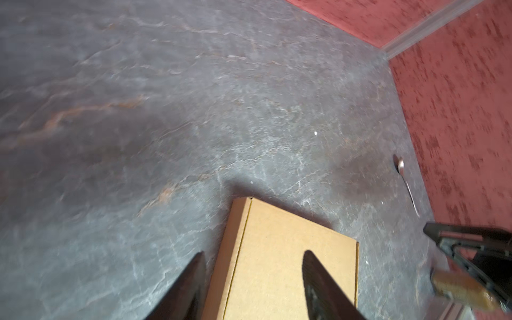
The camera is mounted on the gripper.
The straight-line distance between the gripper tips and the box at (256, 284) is 11 centimetres.
